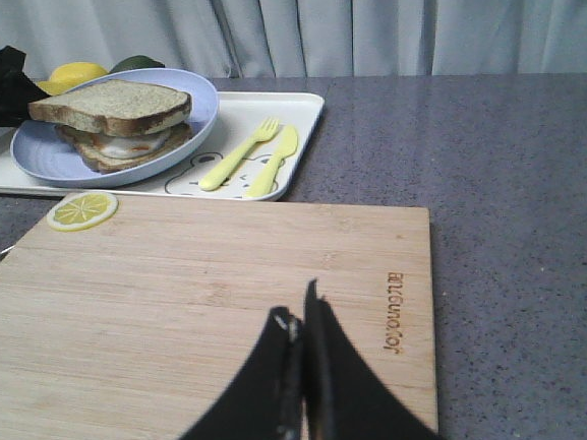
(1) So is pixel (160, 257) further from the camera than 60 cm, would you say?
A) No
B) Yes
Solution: A
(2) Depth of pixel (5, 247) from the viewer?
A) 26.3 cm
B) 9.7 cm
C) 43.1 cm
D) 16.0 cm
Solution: C
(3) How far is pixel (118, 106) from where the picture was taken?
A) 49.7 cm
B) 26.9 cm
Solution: A
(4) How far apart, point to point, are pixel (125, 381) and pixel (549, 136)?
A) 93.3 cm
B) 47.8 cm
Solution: B
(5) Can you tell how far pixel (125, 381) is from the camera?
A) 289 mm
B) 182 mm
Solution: A
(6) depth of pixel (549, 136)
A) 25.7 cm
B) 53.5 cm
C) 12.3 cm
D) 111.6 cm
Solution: B
